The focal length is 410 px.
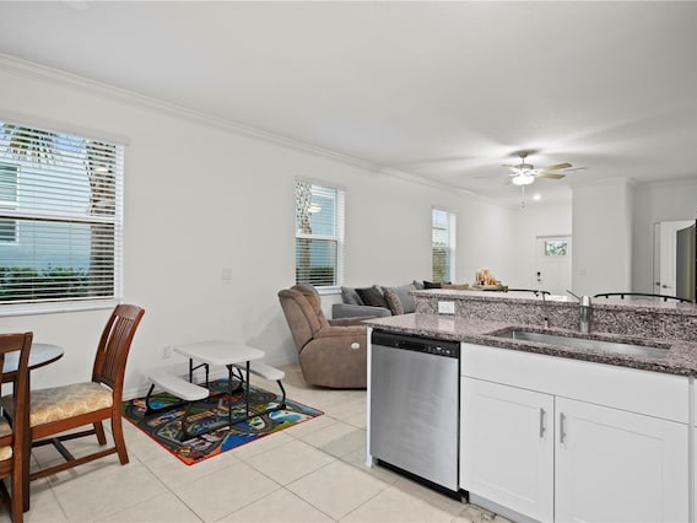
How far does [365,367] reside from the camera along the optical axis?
3962 millimetres

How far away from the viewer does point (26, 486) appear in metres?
2.12

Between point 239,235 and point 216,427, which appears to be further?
point 239,235

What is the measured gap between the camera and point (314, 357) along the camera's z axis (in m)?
3.94

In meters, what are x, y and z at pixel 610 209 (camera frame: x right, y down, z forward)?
(4.60, -0.91, 7.02)

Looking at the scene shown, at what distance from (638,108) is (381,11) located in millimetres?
2913

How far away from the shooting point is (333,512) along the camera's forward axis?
6.78 ft

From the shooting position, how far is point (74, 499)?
7.24 ft

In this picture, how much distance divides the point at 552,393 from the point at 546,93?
2808 millimetres

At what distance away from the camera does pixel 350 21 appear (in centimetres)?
250

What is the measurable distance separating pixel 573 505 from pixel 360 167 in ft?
16.3

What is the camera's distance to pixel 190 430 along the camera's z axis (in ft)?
10.0

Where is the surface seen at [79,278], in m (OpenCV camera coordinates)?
(-2.27, 0.14, 3.52)

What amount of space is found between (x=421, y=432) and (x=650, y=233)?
7344 mm

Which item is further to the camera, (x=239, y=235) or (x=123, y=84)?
(x=239, y=235)

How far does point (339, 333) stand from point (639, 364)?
8.78ft

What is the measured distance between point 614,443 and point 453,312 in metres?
1.27

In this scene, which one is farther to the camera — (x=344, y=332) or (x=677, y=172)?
(x=677, y=172)

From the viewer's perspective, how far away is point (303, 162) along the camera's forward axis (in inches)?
206

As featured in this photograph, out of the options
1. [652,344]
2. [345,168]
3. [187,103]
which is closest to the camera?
[652,344]

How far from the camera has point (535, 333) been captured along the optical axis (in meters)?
2.33

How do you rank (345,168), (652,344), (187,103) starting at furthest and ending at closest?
(345,168) → (187,103) → (652,344)

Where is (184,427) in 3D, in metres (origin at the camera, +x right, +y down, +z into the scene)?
(-1.17, 1.19, 2.96)
